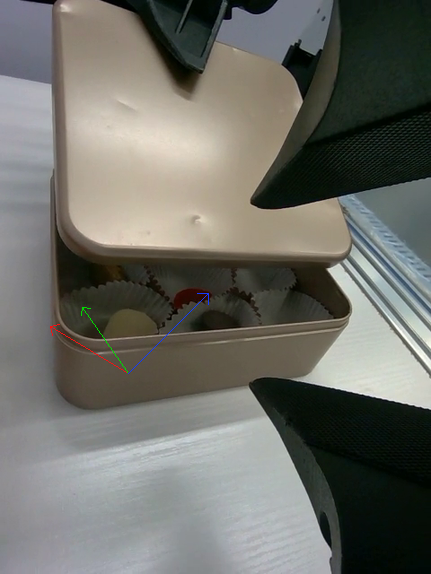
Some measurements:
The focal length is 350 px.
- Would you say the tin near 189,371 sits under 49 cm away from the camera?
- yes
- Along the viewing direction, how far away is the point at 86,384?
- 18.1 cm
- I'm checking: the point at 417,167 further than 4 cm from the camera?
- yes
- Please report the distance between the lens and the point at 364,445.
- 8.5 cm
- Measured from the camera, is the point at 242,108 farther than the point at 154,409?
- yes
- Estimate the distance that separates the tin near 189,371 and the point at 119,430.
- 4.9 cm
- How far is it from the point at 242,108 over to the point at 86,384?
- 20.0 cm
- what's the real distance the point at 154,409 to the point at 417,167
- 17.8 cm
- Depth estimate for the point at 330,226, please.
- 22.7 cm
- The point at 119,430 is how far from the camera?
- 19.2 cm
